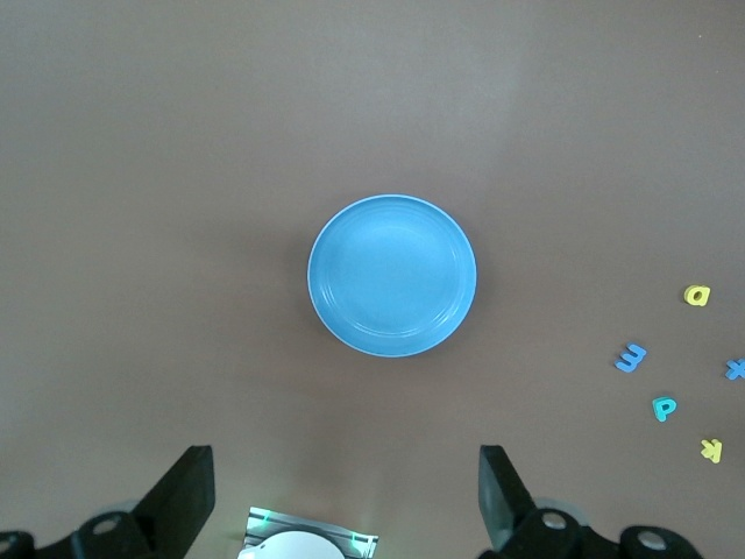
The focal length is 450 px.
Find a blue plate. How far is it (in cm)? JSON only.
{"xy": [391, 267], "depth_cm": 54.4}
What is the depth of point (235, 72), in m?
0.496
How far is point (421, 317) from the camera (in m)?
0.557
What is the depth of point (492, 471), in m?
0.131
